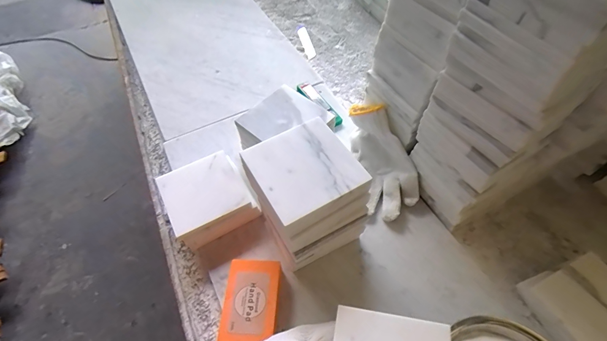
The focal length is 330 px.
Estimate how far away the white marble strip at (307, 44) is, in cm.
71.0
